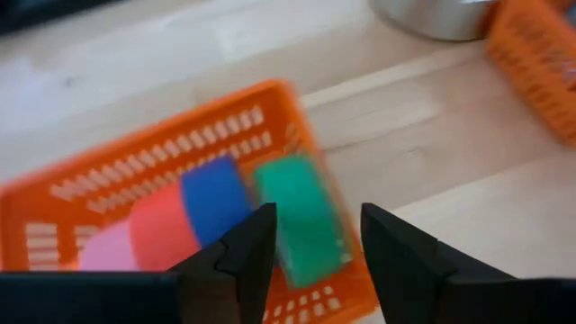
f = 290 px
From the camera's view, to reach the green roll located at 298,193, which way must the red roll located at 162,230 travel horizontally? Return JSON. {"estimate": "right"}
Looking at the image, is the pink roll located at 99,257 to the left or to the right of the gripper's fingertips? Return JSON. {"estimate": "left"}
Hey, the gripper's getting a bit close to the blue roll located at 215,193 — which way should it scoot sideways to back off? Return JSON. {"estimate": "right"}
